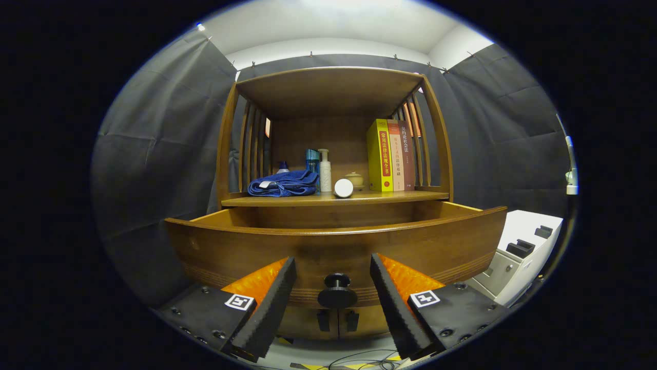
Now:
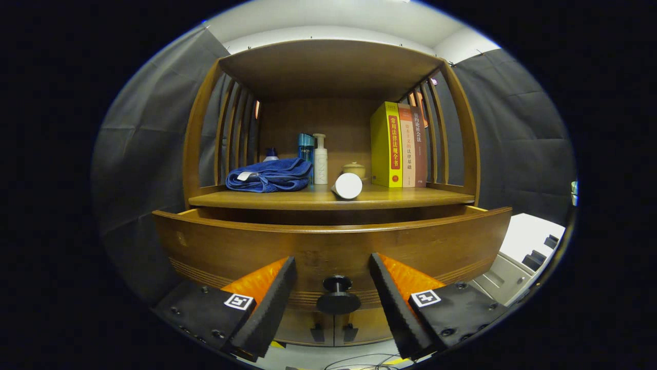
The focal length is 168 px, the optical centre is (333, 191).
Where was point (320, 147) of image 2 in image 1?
[324, 160]
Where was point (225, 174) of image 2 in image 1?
[247, 183]
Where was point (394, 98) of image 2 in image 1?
[386, 114]
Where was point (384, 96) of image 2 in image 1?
[377, 112]
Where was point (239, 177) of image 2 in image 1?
[260, 185]
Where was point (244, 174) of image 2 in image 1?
[264, 183]
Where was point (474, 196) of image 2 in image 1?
[448, 193]
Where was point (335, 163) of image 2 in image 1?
[338, 173]
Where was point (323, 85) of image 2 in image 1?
[324, 106]
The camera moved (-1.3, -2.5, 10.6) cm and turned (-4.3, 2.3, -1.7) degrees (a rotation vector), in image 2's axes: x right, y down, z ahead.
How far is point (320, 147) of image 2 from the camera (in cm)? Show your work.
Same point in image 1: (324, 160)
Lens distortion: too large to triangulate
Depth ~ 57.3 cm
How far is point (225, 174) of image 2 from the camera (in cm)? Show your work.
Same point in image 1: (247, 183)
Lens distortion: too large to triangulate
Depth ~ 40.0 cm
